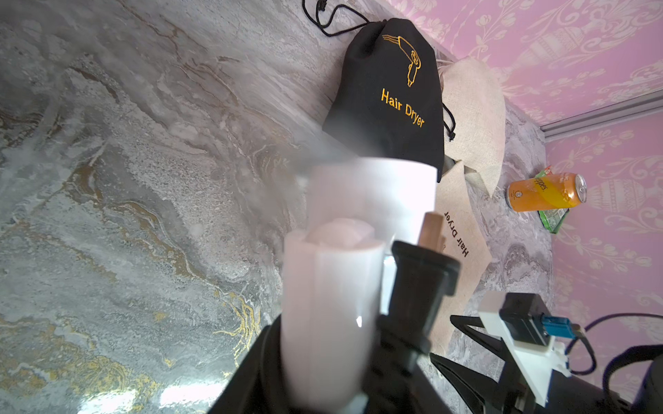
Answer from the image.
Measure how far the spot at pixel [523, 123] and the spot at pixel [271, 357] are from each other. Use millimeters. Reply in plain English.
=> About 805 millimeters apart.
Camera distance of the spot at pixel [479, 47] in millimeters? Reply in plain English.
=> 491 millimeters or so.
whats closer to the camera the spot at pixel [580, 171] or the spot at pixel [183, 201]
Reply in plain English.
=> The spot at pixel [183, 201] is nearer.
